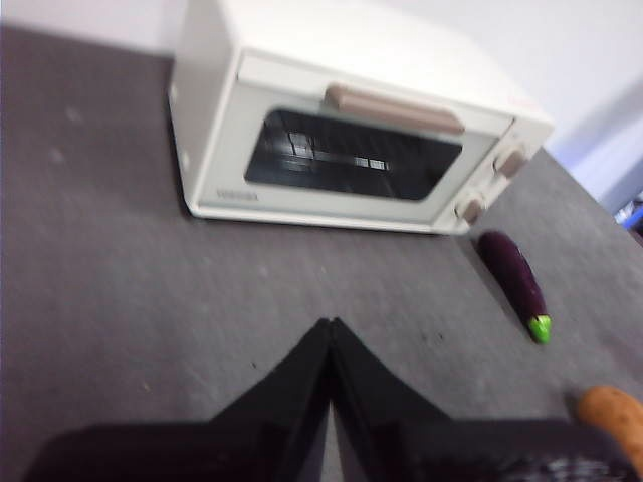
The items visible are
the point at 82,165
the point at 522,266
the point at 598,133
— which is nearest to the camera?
the point at 82,165

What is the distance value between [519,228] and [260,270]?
0.468 meters

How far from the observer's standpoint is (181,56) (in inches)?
18.85

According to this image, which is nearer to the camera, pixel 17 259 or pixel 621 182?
pixel 17 259

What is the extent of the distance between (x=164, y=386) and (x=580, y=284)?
607 millimetres

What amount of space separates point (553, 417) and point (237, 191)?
0.396 metres

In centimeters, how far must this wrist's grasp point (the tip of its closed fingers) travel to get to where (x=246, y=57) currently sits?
26.7

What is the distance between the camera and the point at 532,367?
1.698 ft

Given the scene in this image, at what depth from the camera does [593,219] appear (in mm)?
875

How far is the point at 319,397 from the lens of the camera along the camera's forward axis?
10.3 centimetres

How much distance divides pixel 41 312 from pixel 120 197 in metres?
0.143

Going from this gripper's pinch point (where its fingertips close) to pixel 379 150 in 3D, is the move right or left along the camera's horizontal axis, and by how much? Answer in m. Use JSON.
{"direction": "right", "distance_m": 0.048}

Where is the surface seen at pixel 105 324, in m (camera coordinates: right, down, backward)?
(-0.172, 0.064, -0.354)

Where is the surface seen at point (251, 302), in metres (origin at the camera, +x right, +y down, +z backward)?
(-0.072, 0.057, -0.422)

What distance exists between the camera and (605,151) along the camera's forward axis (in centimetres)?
137.7

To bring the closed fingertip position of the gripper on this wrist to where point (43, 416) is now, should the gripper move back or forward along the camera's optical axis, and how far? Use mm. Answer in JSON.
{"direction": "forward", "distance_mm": 172}

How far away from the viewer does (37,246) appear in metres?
0.375

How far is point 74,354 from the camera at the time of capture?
12.96 inches

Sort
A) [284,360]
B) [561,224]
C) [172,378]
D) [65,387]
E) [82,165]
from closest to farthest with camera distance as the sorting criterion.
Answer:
1. [284,360]
2. [65,387]
3. [172,378]
4. [82,165]
5. [561,224]

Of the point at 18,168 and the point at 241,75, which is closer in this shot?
the point at 241,75

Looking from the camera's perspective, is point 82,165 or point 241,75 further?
point 82,165

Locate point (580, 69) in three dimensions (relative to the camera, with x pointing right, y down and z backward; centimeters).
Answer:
(57.0, -39.1, -104.1)

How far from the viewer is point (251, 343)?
0.393m

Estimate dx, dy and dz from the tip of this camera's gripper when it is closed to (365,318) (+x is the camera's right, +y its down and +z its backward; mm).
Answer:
(36, 49, -340)

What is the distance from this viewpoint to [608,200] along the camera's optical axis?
167.4cm

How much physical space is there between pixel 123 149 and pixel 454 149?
0.352 meters

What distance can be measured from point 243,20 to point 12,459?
1.089ft
